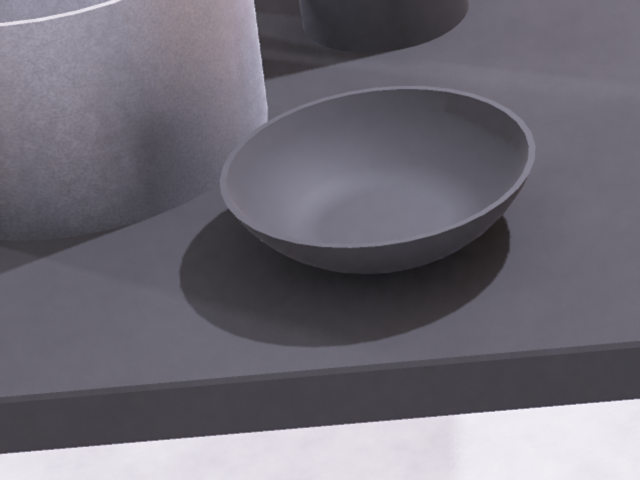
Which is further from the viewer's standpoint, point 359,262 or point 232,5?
point 232,5

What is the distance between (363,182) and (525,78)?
124 millimetres

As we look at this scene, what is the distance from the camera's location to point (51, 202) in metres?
1.35

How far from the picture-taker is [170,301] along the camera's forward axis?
1.30 m

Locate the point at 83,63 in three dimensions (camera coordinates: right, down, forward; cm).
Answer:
(-10.7, -8.0, 131.9)

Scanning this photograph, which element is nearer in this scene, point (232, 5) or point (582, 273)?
point (582, 273)

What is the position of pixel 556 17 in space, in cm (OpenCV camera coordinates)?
(12.2, -11.4, 149.2)

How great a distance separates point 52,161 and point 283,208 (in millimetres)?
109

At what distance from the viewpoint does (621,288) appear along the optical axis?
4.154ft

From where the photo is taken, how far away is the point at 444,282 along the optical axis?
1289mm

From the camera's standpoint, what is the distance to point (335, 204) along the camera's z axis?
1351 mm

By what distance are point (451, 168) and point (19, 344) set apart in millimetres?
220

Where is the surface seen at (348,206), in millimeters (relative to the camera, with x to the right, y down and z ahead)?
(13, -16, 1348)

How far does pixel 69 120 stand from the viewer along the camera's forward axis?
1.33 m

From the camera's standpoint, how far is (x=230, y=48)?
1374mm

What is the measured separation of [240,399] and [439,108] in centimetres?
19.5

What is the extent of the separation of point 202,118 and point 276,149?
0.04m

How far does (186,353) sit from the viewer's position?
126.7cm

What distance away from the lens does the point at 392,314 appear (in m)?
1.27

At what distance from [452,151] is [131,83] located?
0.15m
